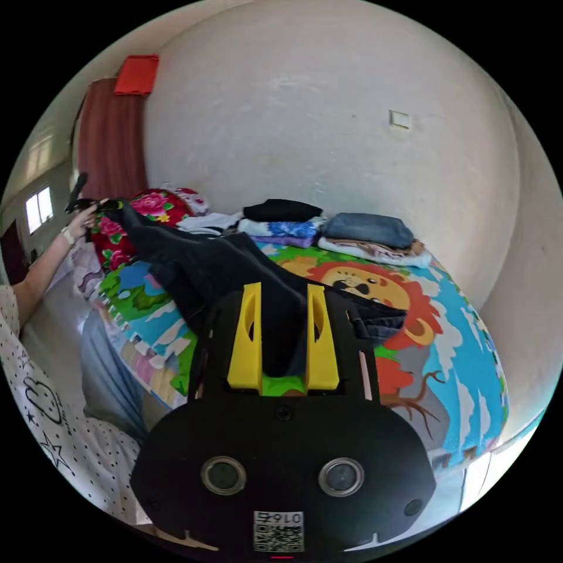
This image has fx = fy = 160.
(1) The surface at x=365, y=202 from the surface at x=263, y=206, distance (inches)? Use a full sentence.
Solution: The surface at x=263, y=206 lies at a distance from the surface at x=365, y=202 of about 26.8in.
(2) Tell me the distance from the camera to the surface at x=356, y=203. In inches, please. Use a full sentence.
Solution: From the look of it, the surface at x=356, y=203 is 38.4in from the camera.
(3) Given the surface at x=210, y=169 and the surface at x=263, y=206, return the one closer to the camera. Use a full sentence.
Solution: In the depth comparison of the surface at x=210, y=169 and the surface at x=263, y=206, the closer one is the surface at x=263, y=206.
